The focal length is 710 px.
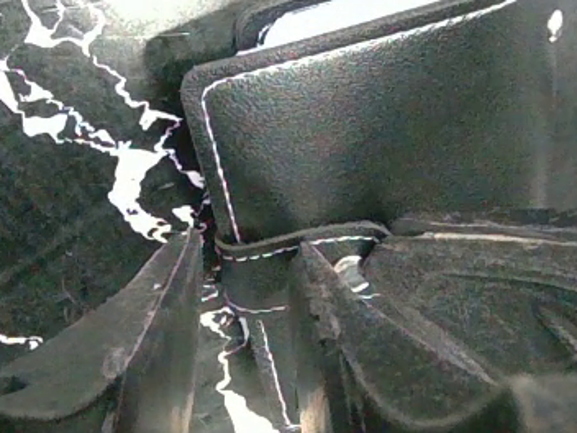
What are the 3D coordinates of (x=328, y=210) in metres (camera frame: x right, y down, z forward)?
(0.008, -0.001, 0.149)

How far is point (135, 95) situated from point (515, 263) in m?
0.076

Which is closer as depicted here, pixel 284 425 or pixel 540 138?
pixel 540 138

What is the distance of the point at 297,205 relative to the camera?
0.479ft

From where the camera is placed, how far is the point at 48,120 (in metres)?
0.129

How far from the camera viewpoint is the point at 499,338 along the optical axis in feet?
0.451

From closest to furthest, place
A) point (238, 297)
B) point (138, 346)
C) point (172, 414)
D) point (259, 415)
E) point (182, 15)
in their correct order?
point (138, 346)
point (172, 414)
point (182, 15)
point (238, 297)
point (259, 415)

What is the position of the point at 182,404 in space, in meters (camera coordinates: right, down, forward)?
(-0.019, 0.032, 0.125)

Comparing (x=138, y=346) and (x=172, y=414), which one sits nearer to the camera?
(x=138, y=346)

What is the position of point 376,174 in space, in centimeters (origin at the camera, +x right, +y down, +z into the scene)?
(1.8, -0.9, 14.9)

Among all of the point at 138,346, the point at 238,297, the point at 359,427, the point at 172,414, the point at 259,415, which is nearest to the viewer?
the point at 359,427

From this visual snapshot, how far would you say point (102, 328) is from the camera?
9.3cm

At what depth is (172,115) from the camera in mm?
141

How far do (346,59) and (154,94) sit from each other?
0.124 feet

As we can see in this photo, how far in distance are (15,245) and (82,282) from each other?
18 millimetres

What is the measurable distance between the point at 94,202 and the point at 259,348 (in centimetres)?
5.9

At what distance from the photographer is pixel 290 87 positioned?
0.134m

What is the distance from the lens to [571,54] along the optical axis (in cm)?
18.4

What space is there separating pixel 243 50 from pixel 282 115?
16mm

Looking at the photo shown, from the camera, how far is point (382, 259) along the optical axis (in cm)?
14.6

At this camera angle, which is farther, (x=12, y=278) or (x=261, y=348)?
(x=261, y=348)

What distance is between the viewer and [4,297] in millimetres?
143

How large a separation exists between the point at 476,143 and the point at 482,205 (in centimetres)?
1.7
